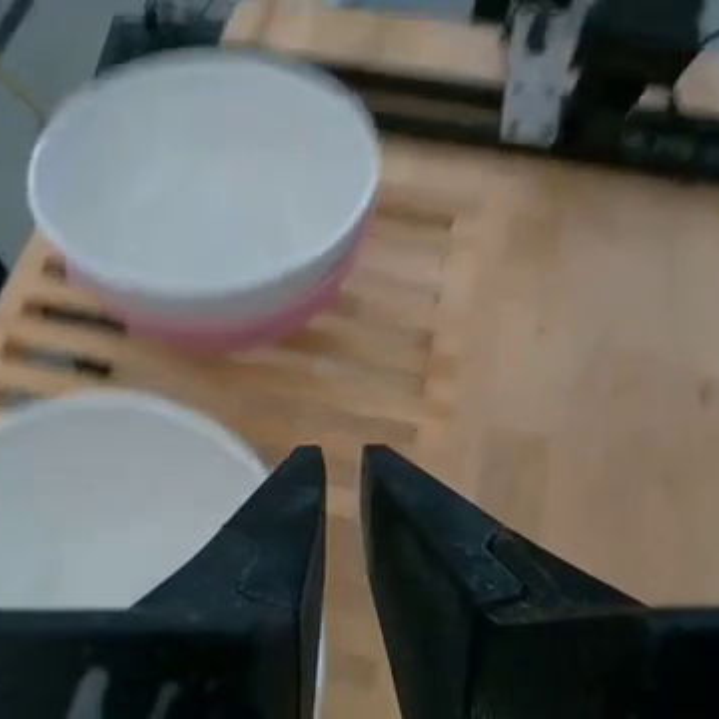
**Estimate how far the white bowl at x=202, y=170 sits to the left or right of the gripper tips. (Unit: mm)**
Around 59 mm to the left.

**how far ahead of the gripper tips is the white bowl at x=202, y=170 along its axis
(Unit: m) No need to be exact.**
0.25 m more.

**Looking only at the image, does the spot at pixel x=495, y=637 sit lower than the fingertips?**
Yes.

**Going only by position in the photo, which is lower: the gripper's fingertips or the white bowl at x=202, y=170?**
In the photo, the gripper's fingertips appear lower than the white bowl at x=202, y=170.

